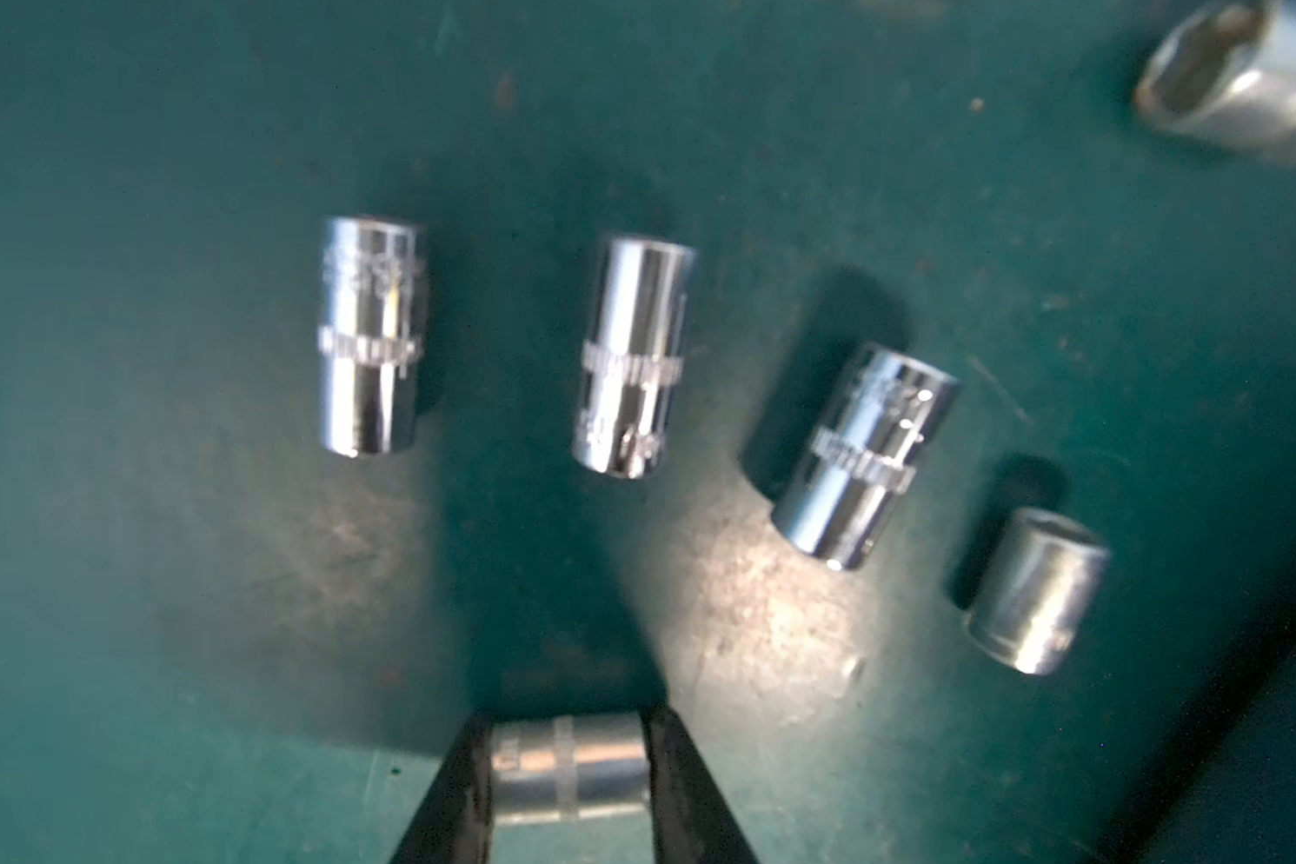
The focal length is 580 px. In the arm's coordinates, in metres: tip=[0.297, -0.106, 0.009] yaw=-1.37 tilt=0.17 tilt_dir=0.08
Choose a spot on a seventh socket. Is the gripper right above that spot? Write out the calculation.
Seventh socket: at (566, 774)
Spot straight below the gripper: (573, 700)
Offset right in the image ~ -0.001 m
Offset up in the image ~ -0.004 m
Image right, in the arm's axes = (cos(yaw), sin(yaw)) = (cos(-1.37), sin(-1.37)) = (0.199, -0.980)
Image up, in the arm's axes = (-sin(yaw), cos(yaw)) = (0.980, 0.199)
Move = offset right * image right + offset up * image up = -0.001 * (0.199, -0.980) + (-0.004) * (0.980, 0.199) = (-0.004, 0.000) m
New position = tip + move = (0.297, -0.106) + (-0.004, 0.000) = (0.293, -0.106) m
Length of the move = sqrt((-0.004)**2 + 0.000**2) = 0.004 m
Lined up (within 0.02 m)? 0.004 < 0.02, so yes
